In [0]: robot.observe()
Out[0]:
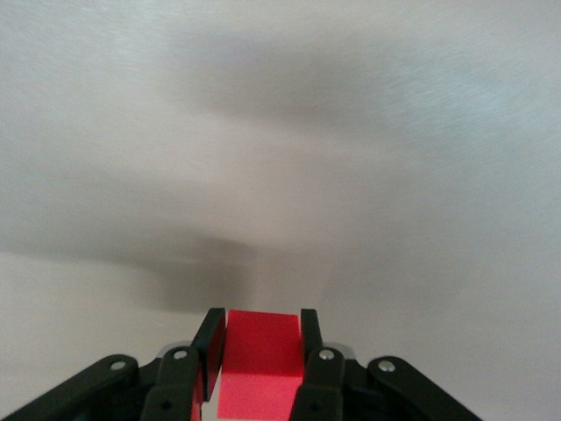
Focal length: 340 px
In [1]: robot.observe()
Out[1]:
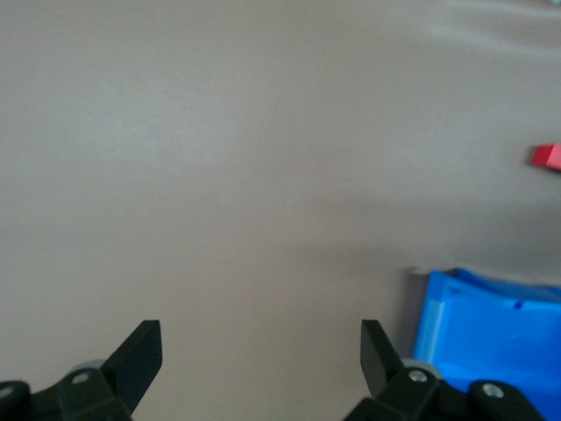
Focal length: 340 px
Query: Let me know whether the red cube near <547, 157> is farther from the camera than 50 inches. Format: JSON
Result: {"result": false}
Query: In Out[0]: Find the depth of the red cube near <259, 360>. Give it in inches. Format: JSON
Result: {"result_in": 5.6}
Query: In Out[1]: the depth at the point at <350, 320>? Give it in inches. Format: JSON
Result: {"result_in": 25.2}
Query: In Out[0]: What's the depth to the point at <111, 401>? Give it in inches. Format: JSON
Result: {"result_in": 4.0}
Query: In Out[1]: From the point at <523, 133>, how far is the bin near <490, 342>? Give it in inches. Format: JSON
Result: {"result_in": 15.6}
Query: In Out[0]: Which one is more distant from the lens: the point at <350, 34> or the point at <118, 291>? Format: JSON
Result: {"result": "point at <118, 291>"}
